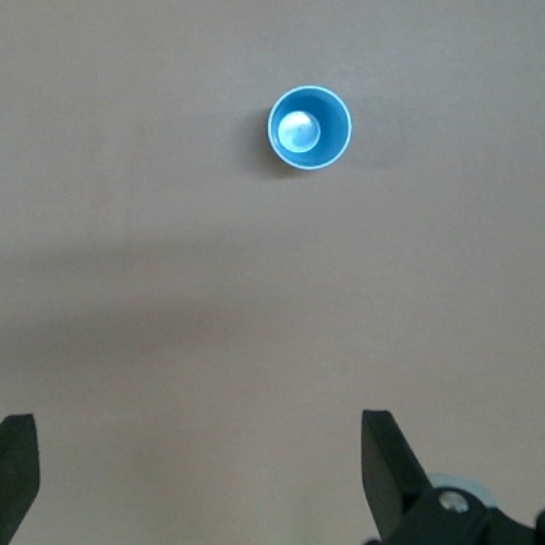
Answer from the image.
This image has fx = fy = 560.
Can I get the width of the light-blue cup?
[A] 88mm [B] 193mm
A
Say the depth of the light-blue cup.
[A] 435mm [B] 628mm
B
